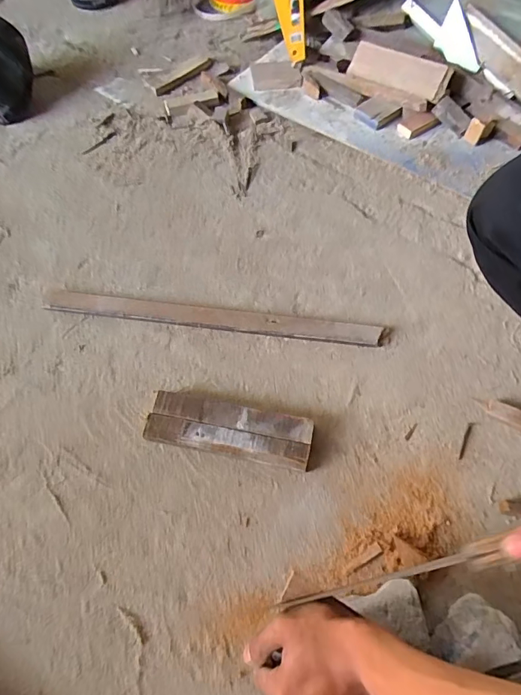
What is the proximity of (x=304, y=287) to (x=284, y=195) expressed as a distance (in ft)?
0.632

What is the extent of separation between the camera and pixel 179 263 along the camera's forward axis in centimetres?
64.5

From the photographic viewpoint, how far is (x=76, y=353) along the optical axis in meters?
0.580

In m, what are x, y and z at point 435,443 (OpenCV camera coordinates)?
(0.221, 0.121, 0.517)

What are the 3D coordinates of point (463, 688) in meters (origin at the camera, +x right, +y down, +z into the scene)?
(0.110, 0.185, 0.222)

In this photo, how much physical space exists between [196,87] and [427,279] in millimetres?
604

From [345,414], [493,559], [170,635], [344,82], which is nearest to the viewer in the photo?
[493,559]

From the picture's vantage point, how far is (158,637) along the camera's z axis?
43.2 cm

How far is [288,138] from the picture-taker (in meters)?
0.768

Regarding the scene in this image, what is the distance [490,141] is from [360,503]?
0.675 metres

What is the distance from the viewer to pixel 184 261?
647 mm

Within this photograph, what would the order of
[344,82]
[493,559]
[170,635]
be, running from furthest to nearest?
[344,82] > [170,635] > [493,559]

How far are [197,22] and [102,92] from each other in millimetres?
313

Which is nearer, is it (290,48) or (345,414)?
(345,414)

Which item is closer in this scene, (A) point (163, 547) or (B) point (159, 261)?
(A) point (163, 547)

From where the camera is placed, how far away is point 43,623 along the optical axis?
0.440m

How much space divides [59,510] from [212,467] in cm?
18.6

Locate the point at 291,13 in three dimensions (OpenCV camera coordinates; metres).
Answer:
(0.061, -0.656, 0.805)

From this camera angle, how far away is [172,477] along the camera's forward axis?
50.3cm

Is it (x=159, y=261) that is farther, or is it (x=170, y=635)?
(x=159, y=261)

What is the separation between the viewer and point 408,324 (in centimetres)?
59.1

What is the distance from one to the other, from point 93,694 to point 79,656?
1.47 inches

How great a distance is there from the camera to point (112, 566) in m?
0.463
